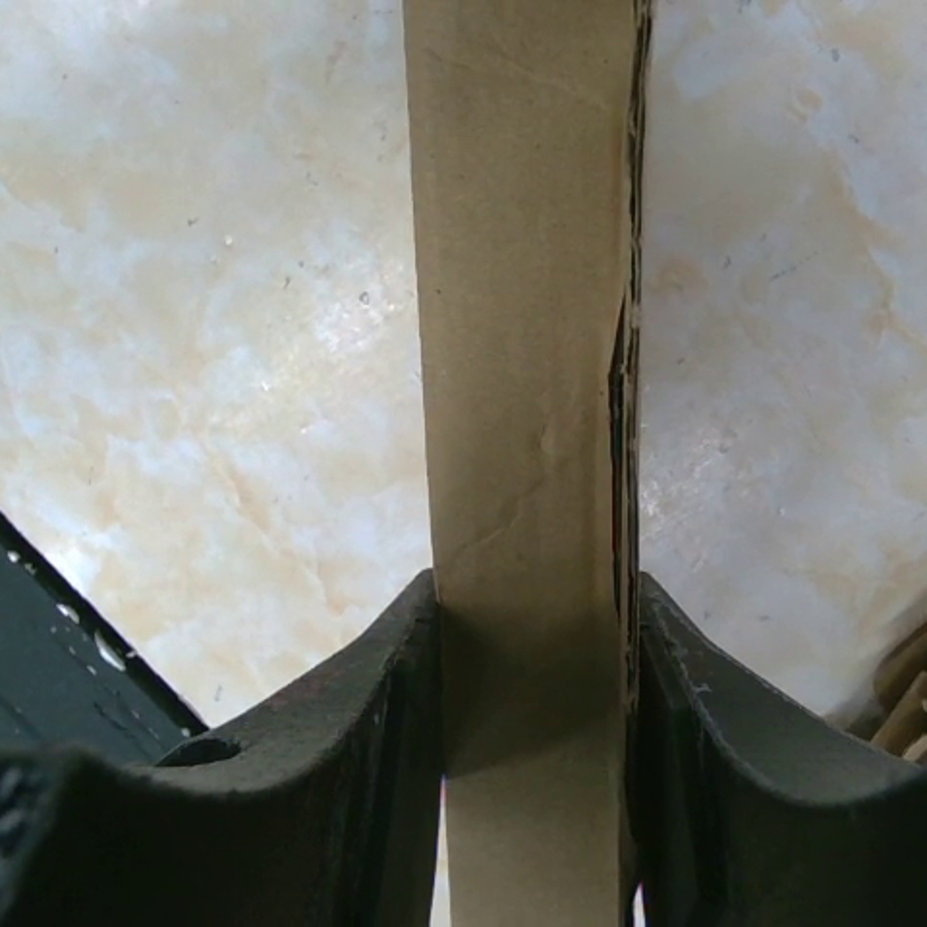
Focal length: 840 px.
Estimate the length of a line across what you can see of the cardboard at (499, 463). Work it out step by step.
True size ≈ 2.9 cm
Endpoints: (427, 463), (632, 463)
Size in pixels = 632 − 427 = 205 px
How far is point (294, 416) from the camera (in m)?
0.25
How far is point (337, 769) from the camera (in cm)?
6.8
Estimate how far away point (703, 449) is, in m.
0.25
